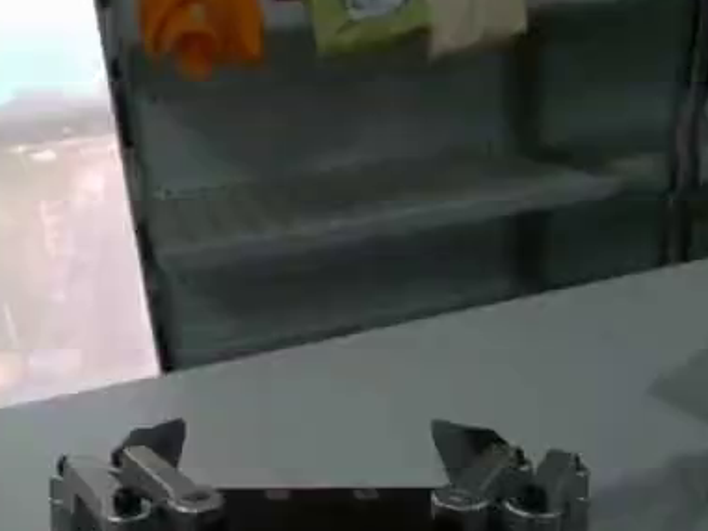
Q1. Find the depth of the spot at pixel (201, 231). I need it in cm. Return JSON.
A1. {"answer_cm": 108.6}

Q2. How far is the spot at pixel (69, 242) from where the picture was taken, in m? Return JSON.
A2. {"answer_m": 1.478}

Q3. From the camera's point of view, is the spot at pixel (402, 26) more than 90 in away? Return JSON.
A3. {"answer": false}

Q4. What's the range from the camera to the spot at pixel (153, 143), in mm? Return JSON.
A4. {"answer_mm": 1281}

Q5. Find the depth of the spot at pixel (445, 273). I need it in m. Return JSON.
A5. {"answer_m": 1.597}

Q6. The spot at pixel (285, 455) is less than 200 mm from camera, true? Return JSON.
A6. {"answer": false}

